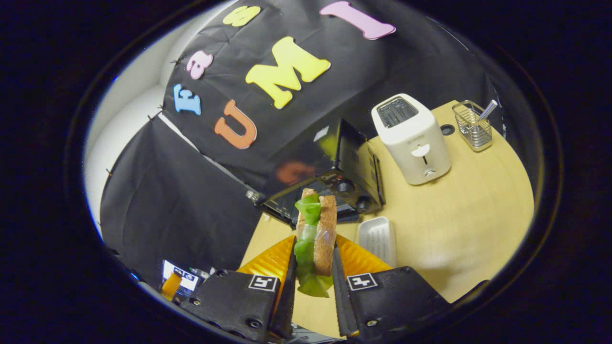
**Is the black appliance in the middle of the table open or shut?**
It looks open, with its dark door folded down.

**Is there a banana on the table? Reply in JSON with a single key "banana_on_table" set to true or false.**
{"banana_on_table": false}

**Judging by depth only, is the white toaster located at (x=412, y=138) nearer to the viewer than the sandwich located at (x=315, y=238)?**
nope

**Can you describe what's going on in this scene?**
A gripper with orange and black fingers is holding some bread with green leaves above a light wooden table. On the table are a black appliance, a white toaster, a small pale tray and a wire basket. Behind them hangs a dark cloth decorated with colourful letters.

